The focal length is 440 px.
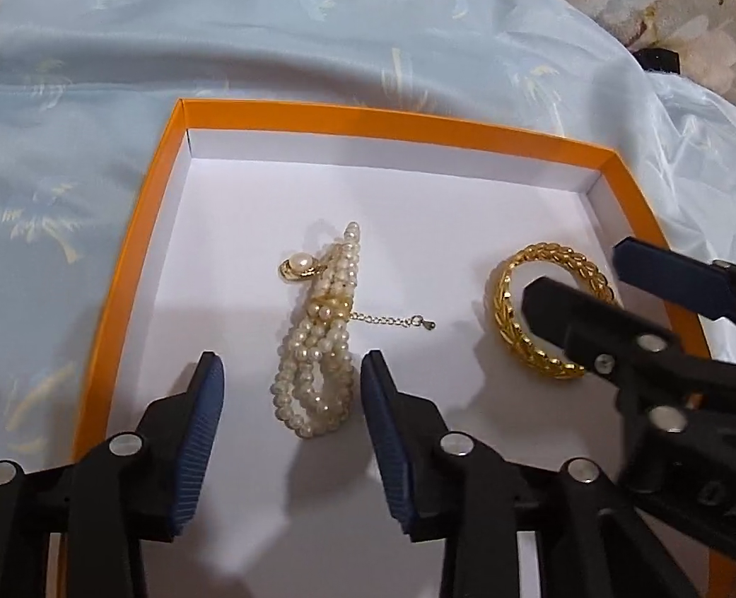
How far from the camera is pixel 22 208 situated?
0.452 ft

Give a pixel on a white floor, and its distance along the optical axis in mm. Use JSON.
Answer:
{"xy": [229, 235], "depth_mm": 153}

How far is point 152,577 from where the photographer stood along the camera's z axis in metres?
0.090

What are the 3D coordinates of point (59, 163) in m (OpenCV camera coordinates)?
(-0.132, -0.057, 0.147)

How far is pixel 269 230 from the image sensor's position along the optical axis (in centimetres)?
15.8

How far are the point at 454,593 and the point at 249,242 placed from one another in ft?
0.437

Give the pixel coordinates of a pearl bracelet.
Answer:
(322, 349)

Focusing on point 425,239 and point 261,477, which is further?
point 425,239

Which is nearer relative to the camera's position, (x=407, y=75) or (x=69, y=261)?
(x=69, y=261)

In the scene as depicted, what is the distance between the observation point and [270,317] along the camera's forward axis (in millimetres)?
140

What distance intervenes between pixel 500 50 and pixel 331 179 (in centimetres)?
12.1

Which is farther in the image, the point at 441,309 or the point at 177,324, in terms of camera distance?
the point at 441,309

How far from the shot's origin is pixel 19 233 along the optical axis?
0.134 metres

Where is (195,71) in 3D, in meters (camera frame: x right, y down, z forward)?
(-0.073, -0.100, 0.161)

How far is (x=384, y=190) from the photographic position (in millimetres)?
178

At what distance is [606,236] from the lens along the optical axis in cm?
18.9

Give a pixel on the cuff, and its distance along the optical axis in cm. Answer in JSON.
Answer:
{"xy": [510, 307], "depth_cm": 15.7}

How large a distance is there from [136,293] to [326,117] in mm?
96

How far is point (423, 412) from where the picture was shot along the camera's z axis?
3.80 inches

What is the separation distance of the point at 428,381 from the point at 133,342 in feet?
0.309
